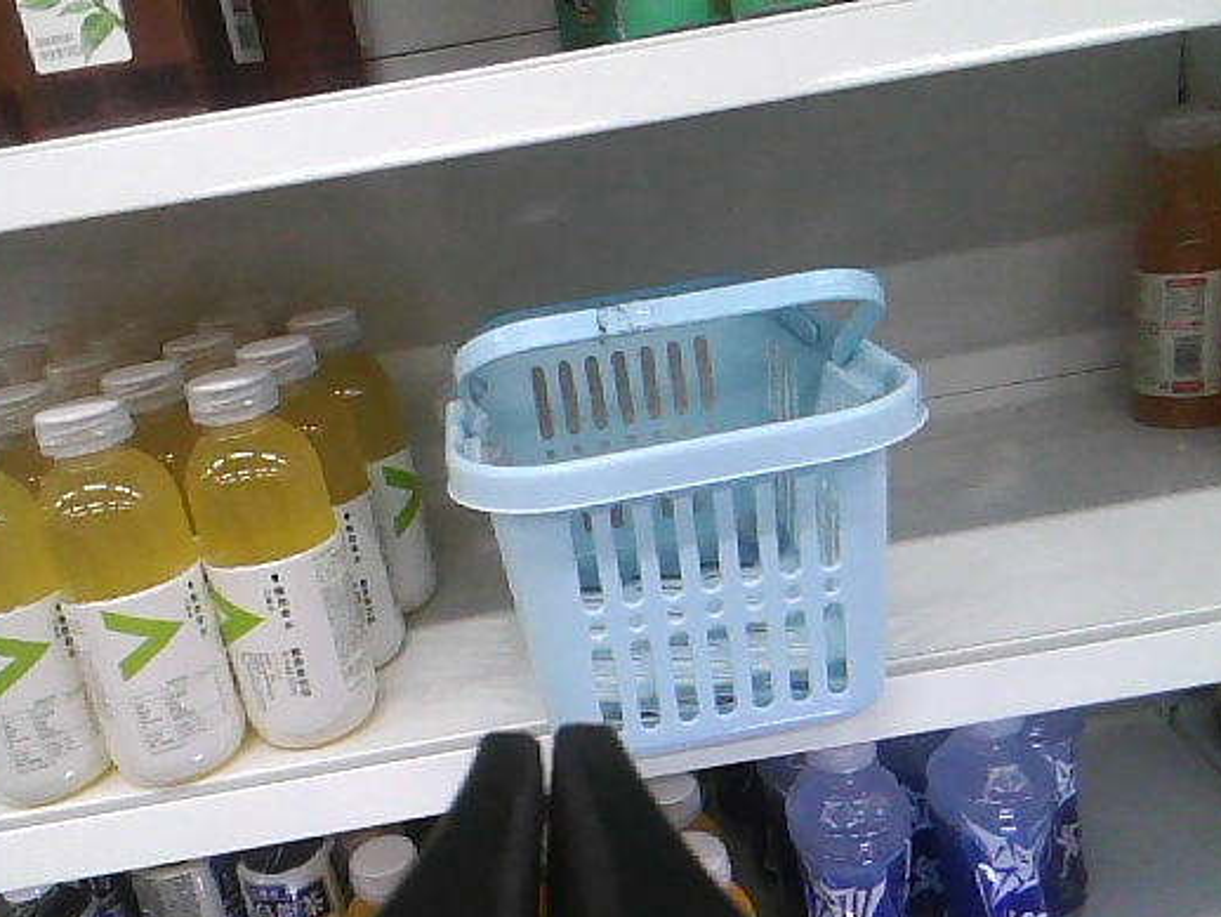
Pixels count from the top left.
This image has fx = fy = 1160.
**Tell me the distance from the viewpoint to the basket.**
18.9 inches

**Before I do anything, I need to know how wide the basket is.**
6.2 inches

